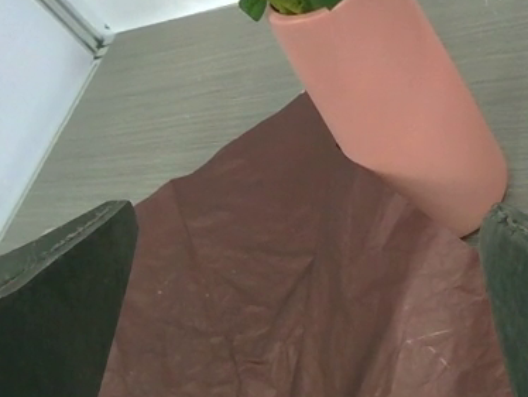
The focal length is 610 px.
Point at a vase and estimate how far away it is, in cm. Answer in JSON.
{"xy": [386, 88], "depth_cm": 41.3}
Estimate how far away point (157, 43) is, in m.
1.02
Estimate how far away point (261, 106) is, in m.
0.79
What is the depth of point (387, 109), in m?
0.42
